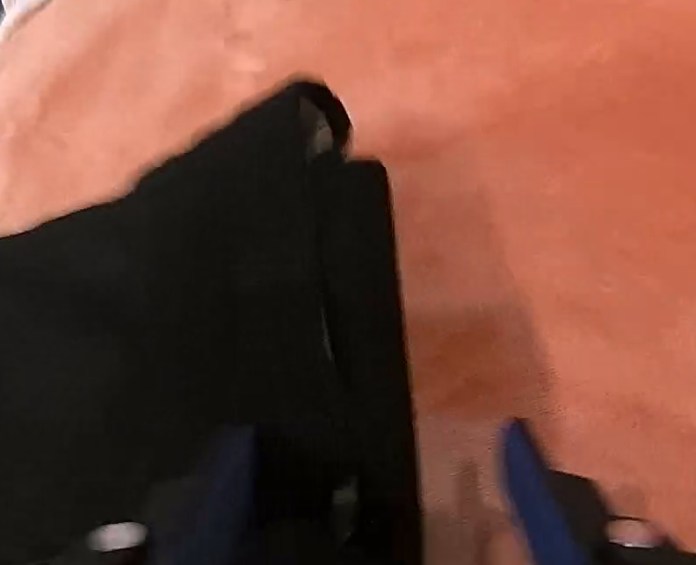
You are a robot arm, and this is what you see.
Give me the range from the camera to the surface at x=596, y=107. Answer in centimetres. Maybe 17.7 centimetres.
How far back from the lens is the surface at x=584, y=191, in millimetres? The depth is 166 millimetres.
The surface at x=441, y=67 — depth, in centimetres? 22.0 centimetres, roughly.
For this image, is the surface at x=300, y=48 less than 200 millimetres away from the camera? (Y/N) N
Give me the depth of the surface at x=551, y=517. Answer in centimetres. 8.3 centimetres, roughly.
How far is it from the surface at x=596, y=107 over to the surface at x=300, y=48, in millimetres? That's roughly 167 millimetres.
